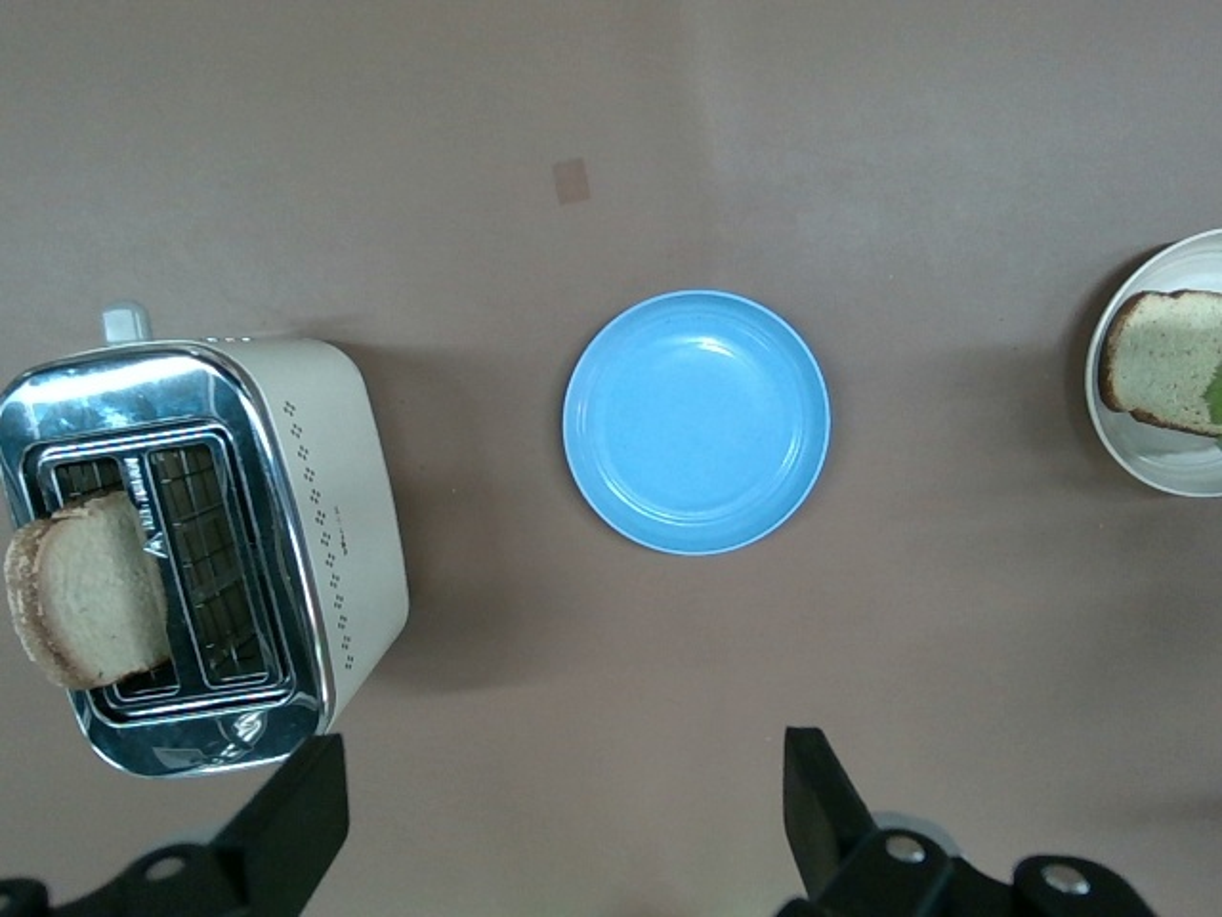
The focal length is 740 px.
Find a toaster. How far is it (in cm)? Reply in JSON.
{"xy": [239, 444], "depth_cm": 39.4}
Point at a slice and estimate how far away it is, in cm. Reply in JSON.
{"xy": [86, 593], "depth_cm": 38.6}
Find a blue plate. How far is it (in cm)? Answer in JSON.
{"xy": [697, 411], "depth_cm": 56.5}
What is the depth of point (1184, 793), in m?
0.63
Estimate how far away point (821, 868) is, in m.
0.12
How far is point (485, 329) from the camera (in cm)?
56.3
